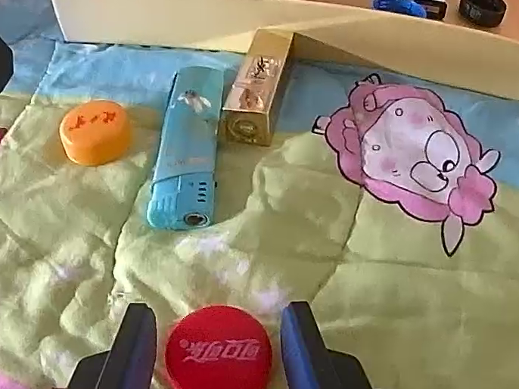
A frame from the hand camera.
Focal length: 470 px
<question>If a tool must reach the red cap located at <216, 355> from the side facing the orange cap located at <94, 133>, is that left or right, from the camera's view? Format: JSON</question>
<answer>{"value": "left"}</answer>
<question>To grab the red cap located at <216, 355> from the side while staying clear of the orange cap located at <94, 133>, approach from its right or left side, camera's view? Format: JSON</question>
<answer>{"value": "right"}</answer>
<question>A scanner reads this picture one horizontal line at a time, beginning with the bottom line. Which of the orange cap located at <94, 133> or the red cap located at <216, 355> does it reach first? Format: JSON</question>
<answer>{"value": "the red cap"}</answer>
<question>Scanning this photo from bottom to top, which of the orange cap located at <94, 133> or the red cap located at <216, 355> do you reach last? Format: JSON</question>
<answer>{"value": "the orange cap"}</answer>
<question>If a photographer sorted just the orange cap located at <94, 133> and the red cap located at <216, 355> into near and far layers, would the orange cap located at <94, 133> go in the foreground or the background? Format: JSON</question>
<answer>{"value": "the background"}</answer>
